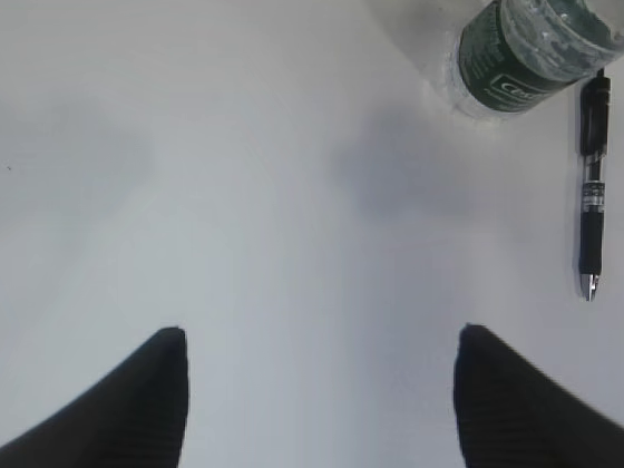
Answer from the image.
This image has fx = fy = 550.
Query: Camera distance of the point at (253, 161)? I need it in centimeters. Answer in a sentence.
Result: Relative to the camera, the point at (253, 161) sits at a depth of 32.3 cm.
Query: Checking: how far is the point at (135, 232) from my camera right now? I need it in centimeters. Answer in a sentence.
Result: From the viewpoint of this photo, the point at (135, 232) is 31.3 cm away.
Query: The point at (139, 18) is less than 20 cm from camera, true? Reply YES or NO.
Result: NO
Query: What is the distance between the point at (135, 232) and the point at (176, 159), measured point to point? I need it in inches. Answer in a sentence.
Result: Going straight from the point at (135, 232) to the point at (176, 159) covers 1.9 in.
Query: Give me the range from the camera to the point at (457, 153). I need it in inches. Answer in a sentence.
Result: Relative to the camera, the point at (457, 153) sits at a depth of 13.3 in.
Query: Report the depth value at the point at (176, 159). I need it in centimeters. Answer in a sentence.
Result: From the viewpoint of this photo, the point at (176, 159) is 31.8 cm away.
